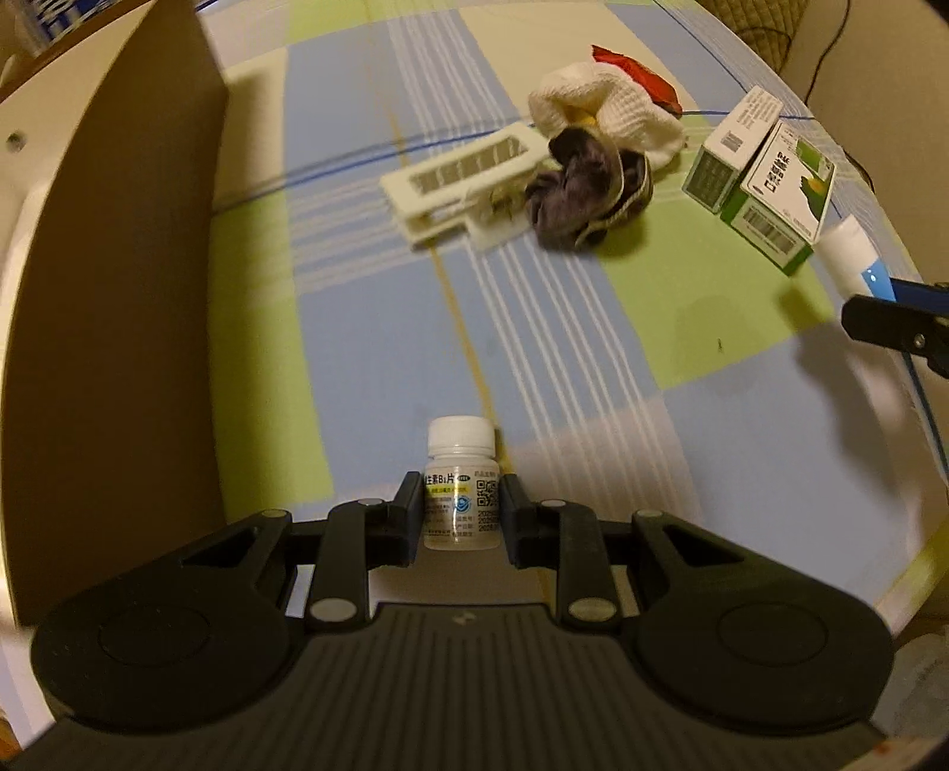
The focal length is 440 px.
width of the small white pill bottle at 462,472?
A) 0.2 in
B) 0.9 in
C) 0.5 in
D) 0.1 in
B
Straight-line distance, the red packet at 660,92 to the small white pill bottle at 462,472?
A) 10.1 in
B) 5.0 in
A
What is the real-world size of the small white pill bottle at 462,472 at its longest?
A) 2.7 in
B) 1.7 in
B
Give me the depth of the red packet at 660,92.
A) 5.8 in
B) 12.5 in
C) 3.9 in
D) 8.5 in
D
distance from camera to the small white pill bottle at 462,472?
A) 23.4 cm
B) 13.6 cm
B
